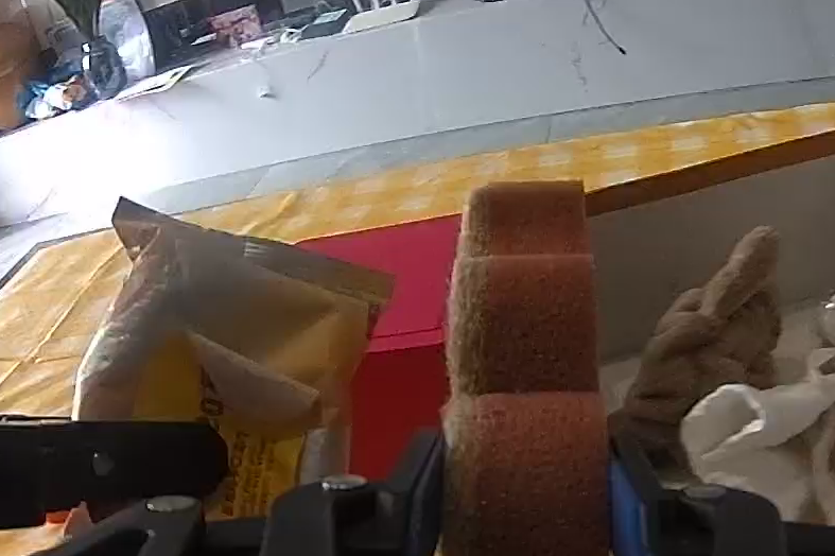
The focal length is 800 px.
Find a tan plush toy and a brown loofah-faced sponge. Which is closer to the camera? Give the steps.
Tan plush toy: pixel (708, 346), depth ≈ 32.0 cm
Brown loofah-faced sponge: pixel (523, 357), depth ≈ 13.4 cm
Comparison: 13.4 < 32.0
Closer: brown loofah-faced sponge
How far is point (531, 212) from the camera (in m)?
0.158
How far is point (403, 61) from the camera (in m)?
1.817
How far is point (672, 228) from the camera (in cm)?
42.5
